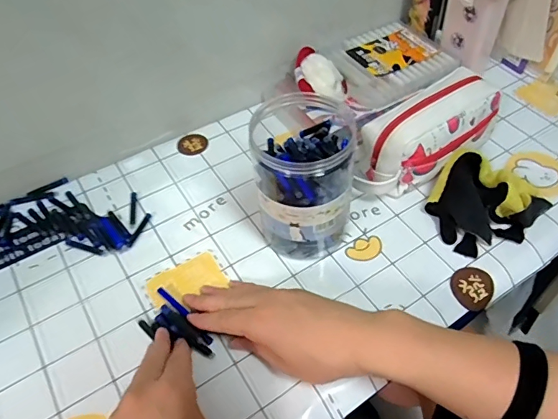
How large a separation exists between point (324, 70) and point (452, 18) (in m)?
0.22

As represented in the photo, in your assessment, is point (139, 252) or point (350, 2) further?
point (350, 2)

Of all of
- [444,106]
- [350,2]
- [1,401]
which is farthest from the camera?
[350,2]

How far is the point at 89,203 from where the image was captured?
57.0 centimetres

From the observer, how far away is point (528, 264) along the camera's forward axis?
1.579 feet

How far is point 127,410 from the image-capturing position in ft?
1.09

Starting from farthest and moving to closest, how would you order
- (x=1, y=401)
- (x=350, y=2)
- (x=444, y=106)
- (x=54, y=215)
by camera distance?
(x=350, y=2) > (x=54, y=215) > (x=444, y=106) > (x=1, y=401)

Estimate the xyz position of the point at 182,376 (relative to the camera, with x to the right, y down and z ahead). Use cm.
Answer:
(-7.4, 13.1, 36.2)

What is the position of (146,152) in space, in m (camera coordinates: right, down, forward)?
(-0.175, -0.076, 0.624)

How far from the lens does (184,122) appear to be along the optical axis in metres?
0.64

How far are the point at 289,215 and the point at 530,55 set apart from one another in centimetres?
50.6

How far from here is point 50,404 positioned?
1.378ft

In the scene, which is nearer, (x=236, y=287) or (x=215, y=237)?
(x=236, y=287)

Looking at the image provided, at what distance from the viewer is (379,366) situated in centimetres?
35.3

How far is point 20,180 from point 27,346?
21.8 cm

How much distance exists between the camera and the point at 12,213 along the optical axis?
564 mm

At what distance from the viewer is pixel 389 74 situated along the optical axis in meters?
0.63

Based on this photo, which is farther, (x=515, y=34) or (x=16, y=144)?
(x=515, y=34)

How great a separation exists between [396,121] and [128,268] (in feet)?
1.11

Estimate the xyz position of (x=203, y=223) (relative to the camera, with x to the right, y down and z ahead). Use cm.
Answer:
(-8.6, 1.7, 53.9)

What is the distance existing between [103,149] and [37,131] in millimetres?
72

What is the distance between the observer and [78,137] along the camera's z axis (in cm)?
58.8

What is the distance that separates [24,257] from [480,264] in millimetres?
501
